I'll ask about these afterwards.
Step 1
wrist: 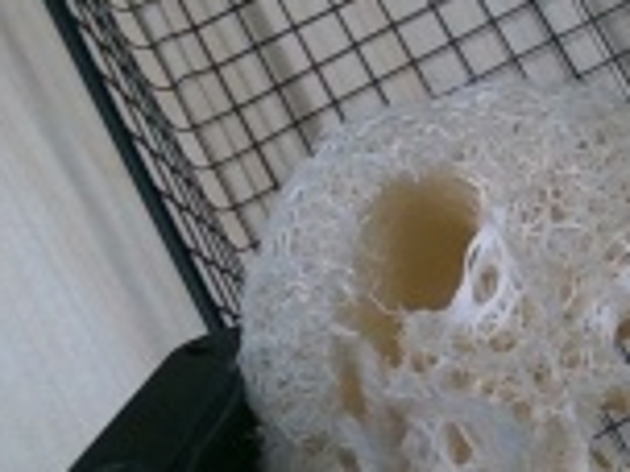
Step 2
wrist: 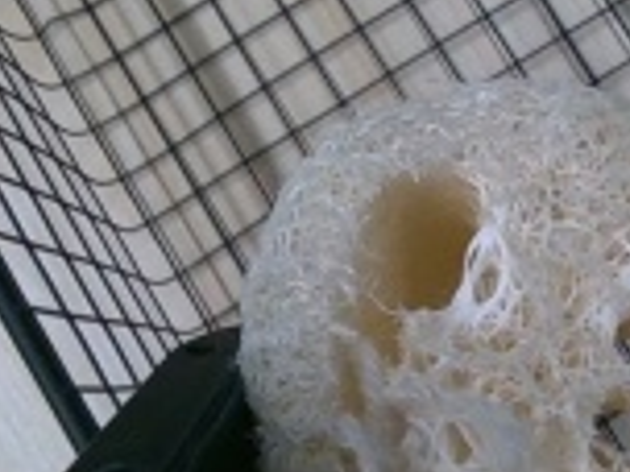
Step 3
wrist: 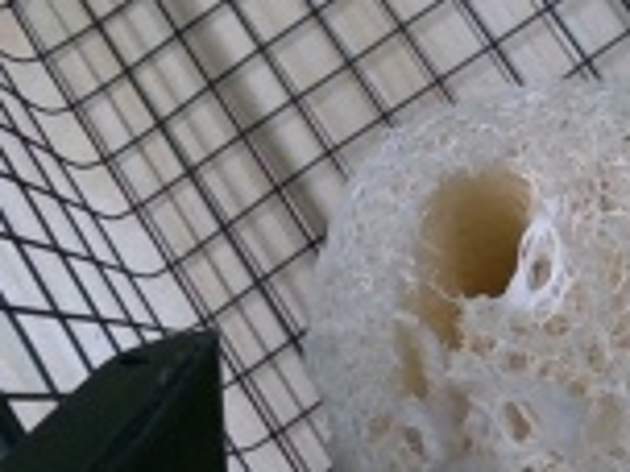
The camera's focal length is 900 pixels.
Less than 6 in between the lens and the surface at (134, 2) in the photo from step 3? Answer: No.
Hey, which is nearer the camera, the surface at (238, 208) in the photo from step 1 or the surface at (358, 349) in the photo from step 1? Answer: The surface at (358, 349) in the photo from step 1.
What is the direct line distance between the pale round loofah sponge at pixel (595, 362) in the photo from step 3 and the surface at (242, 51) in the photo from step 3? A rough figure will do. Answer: 5 in.
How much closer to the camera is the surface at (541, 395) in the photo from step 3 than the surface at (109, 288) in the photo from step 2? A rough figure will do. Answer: 5 in.
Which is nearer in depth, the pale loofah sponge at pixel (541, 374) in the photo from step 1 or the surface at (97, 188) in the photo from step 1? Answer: The pale loofah sponge at pixel (541, 374) in the photo from step 1.
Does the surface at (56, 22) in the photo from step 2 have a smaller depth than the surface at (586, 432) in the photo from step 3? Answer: No.
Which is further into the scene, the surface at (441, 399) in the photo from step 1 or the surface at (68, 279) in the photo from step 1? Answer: The surface at (68, 279) in the photo from step 1.
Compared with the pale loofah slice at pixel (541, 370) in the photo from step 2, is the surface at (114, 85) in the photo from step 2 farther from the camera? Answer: Yes.
